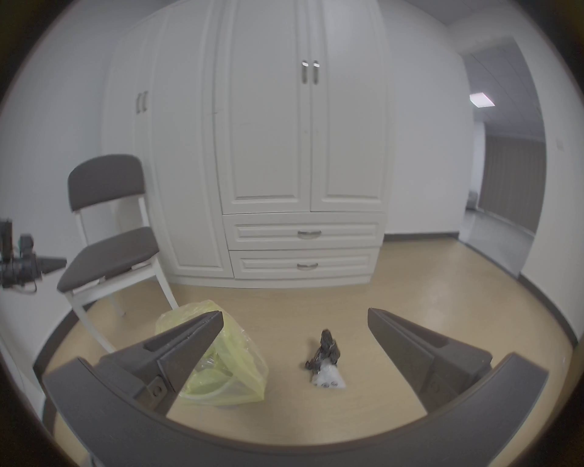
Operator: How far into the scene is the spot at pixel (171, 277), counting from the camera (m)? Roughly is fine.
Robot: 0.83
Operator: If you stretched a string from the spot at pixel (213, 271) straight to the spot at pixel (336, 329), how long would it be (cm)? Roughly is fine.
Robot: 69
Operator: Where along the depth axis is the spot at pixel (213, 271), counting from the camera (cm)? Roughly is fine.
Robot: 80
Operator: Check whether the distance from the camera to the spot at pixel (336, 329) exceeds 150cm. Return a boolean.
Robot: False
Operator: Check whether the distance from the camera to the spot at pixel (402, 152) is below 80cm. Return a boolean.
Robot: False
